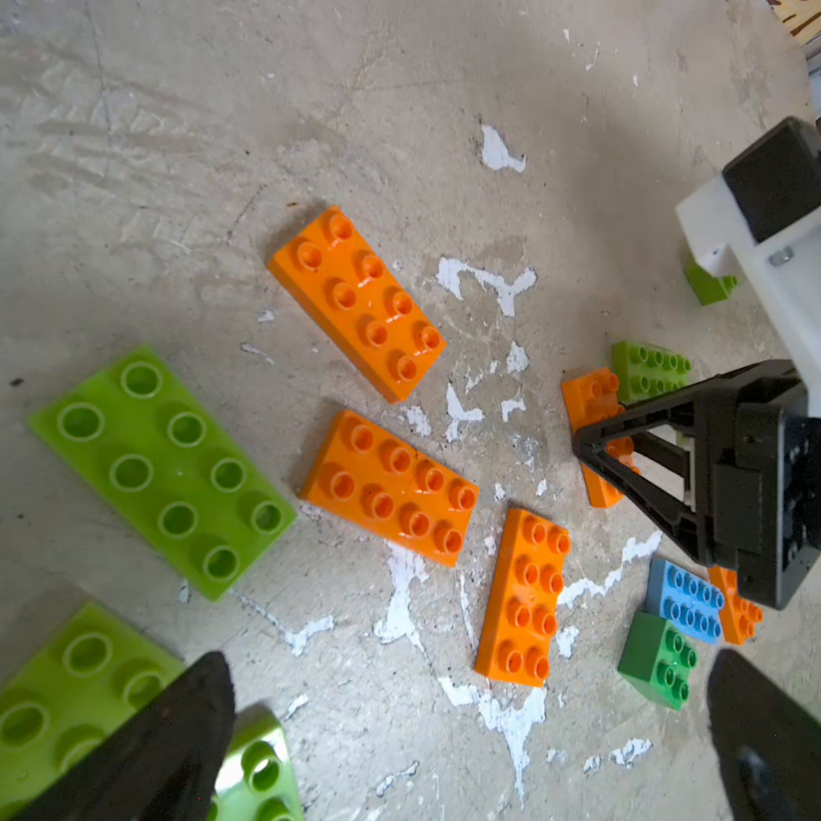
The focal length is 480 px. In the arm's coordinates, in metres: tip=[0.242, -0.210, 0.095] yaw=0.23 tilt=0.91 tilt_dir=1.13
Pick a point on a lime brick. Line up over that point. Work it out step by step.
Lime brick: pixel (133, 433)
Going straight down, the gripper lands at: (314, 611)
Offset right in the image ≈ -0.056 m
Offset up in the image ≈ 0.049 m
Image right, in the arm's axes = (cos(yaw), sin(yaw)) = (cos(0.23), sin(0.23)) = (0.974, 0.228)
Image up, in the arm's axes = (-sin(yaw), cos(yaw)) = (-0.228, 0.974)
Move = offset right × image right + offset up × image up = -0.056 × (0.974, 0.228) + 0.049 × (-0.228, 0.974) = (-0.066, 0.035) m
Target = tip + move = (0.242, -0.210) + (-0.066, 0.035) = (0.176, -0.175) m
Length of the move = √((-0.066)² + 0.035²) = 0.075 m
Lined up to begin with (within 0.02 m)? 0.075 ≥ 0.02, so no
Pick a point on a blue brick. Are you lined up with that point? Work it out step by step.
Blue brick: pixel (684, 597)
Going straight down, the gripper lands at: (314, 611)
Offset right in the image ≈ 0.213 m
Offset up in the image ≈ -0.015 m, ignoring height (the point only appears above the landing spot because of the viewpoint)
Image right, in the arm's axes = (cos(yaw), sin(yaw)) = (cos(0.23), sin(0.23)) = (0.974, 0.228)
Image up, in the arm's axes = (-sin(yaw), cos(yaw)) = (-0.228, 0.974)
Move = offset right × image right + offset up × image up = 0.213 × (0.974, 0.228) + (-0.015) × (-0.228, 0.974) = (0.211, 0.034) m
Target = tip + move = (0.242, -0.210) + (0.211, 0.034) = (0.453, -0.176) m
Length of the move = √(0.211² + 0.034²) = 0.214 m
Lined up (within 0.02 m)? 0.214 ≥ 0.02, so no
